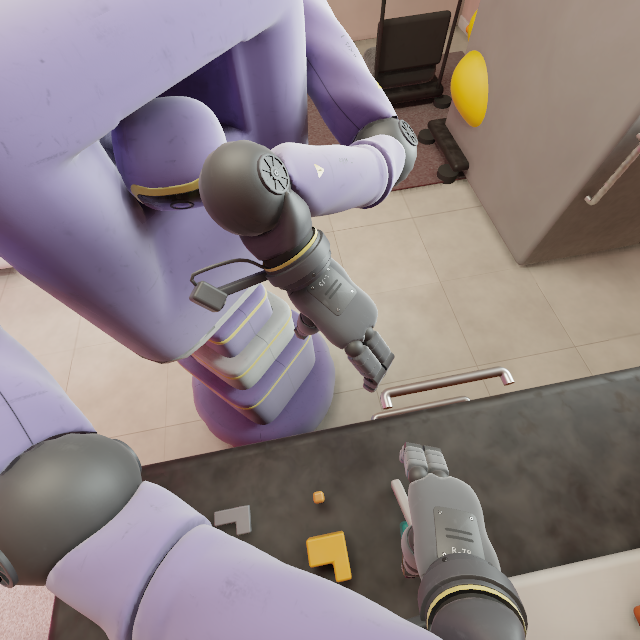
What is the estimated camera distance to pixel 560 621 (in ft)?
1.255

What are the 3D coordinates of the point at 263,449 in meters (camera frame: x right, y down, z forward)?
(-0.087, 0.200, 0.510)

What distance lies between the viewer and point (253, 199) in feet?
0.776

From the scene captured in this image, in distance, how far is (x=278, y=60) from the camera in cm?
37.2

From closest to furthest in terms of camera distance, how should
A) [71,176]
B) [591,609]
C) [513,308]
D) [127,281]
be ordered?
[71,176], [127,281], [591,609], [513,308]

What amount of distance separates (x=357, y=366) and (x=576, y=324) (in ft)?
5.365

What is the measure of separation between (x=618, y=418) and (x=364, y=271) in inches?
50.44

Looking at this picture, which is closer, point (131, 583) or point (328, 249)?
point (131, 583)

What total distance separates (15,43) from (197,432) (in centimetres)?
135.2

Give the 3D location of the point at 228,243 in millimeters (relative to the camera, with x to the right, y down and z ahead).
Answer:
(-129, -108, 466)

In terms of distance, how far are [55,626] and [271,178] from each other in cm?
60.7

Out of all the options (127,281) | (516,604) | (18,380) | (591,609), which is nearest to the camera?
(516,604)

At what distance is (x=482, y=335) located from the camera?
4.918 feet

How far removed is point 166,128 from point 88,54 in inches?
3.25

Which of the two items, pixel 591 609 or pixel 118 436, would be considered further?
pixel 118 436

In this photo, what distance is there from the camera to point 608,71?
1.052 m

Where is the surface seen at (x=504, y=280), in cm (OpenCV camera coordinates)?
(91.3, -19.5, 163.2)

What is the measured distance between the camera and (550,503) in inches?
17.99

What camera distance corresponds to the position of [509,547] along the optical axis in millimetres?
436

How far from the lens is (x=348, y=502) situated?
1.541 ft

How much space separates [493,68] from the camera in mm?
1566

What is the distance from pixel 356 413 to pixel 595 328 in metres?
1.152

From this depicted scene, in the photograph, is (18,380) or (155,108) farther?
(155,108)
